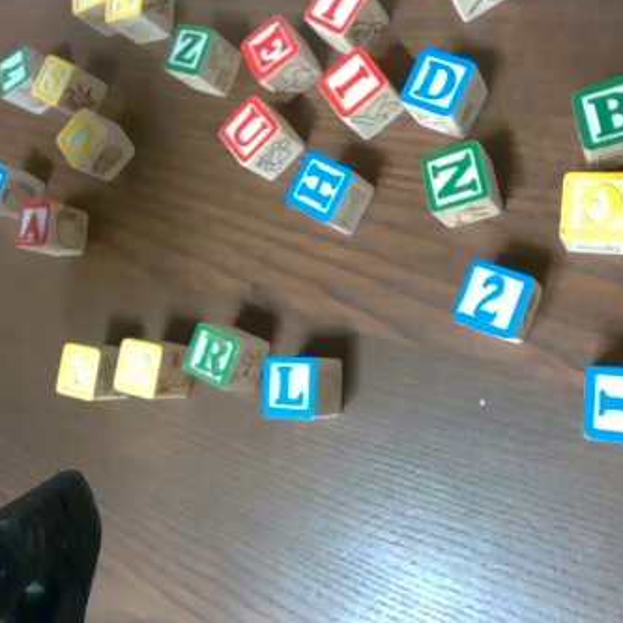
Query: Seen from the wrist camera, is moving the blue-edged cube at column 498, row 294 toward the yellow cube at column 599, row 202 a move to the right or to the left?
Result: right
Query: Is the blue-edged cube at column 498, row 294 less than 6 cm in width?
Result: Yes
